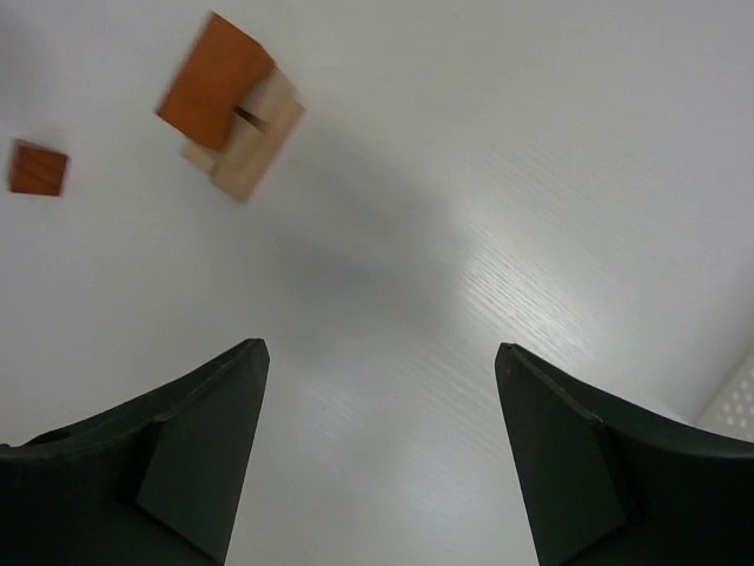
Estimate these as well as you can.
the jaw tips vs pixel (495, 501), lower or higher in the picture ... Higher
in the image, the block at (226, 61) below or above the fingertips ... Above
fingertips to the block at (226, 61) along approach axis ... 15.7 centimetres
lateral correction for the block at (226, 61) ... Left
